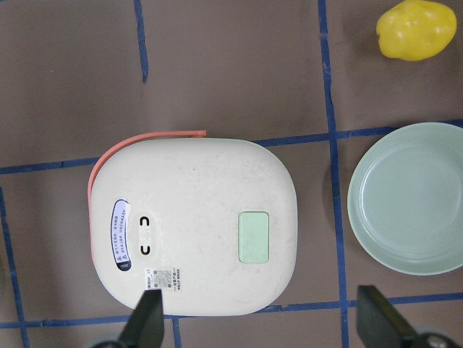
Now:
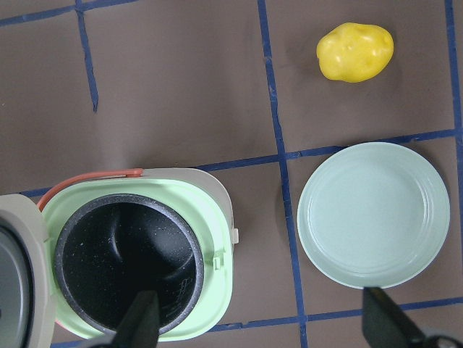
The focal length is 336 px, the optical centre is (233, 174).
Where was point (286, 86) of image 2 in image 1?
[341, 64]
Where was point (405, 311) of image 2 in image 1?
[451, 301]
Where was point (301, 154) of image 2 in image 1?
[352, 134]
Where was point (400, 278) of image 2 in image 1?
[449, 265]
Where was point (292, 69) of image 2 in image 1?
[348, 47]
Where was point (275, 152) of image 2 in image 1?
[326, 131]
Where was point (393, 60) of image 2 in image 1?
[453, 40]
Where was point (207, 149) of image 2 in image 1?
[256, 125]
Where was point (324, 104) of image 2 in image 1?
[379, 84]
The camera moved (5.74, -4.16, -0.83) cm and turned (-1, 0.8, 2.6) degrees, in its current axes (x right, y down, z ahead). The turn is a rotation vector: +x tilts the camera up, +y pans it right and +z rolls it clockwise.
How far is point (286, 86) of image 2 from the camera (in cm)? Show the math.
In image 1: (341, 64)
Lens distortion: small
With the camera's turn undone = (341, 64) rotated by (1, -0.8, -2.6) degrees = (331, 53)
Parallax in x = 331 − 286 = 45 px
Pixels from centre = 331 − 233 = 98 px
Depth = (focal length × move right − pixels from centre × move ahead) / parallax = (336 × 5.74 − 98 × (-0.83)) / 45 = (1928.64 − (-81.34)) / 45 = 2009.98 / 45 = 44.7 cm
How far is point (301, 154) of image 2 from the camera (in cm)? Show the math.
In image 1: (352, 134)
Lens distortion: small
With the camera's turn undone = (352, 134) rotated by (1, -0.8, -2.6) degrees = (345, 123)
Parallax in x = 345 − 301 = 44 px
Pixels from centre = 345 − 233 = 112 px
Depth = (focal length × move right − pixels from centre × move ahead) / parallax = (336 × 5.74 − 112 × (-0.83)) / 44 = (1928.64 − (-92.96)) / 44 = 2021.6 / 44 = 45.9 cm
